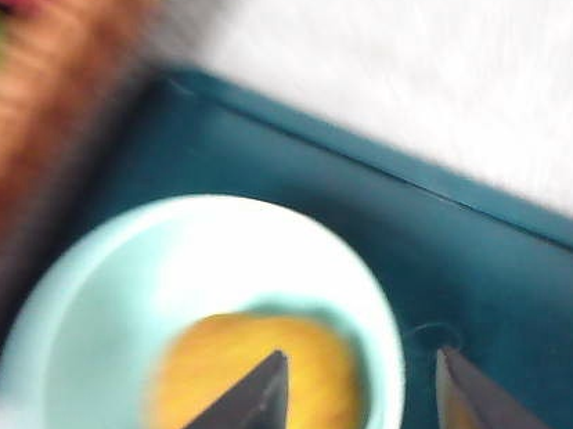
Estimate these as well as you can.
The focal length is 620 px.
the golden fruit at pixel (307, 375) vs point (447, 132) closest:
The golden fruit at pixel (307, 375)
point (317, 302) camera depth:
22.3 centimetres
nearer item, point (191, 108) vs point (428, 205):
Point (428, 205)
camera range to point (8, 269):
29.9 centimetres
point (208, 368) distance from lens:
20.9 centimetres
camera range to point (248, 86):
29.7 centimetres
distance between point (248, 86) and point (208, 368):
14.2 centimetres
